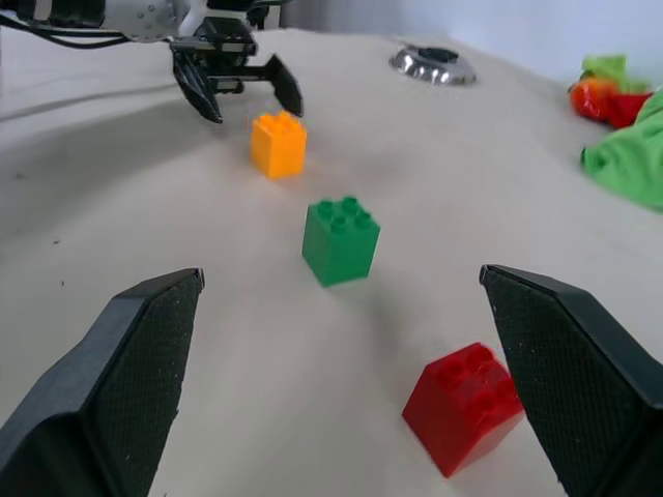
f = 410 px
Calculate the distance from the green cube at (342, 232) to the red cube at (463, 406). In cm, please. roughly 10.4 cm
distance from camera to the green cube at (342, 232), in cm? It's about 21.7 cm away.
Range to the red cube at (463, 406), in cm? Close to 14.7 cm.
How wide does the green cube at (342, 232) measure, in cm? Around 4.3 cm across.
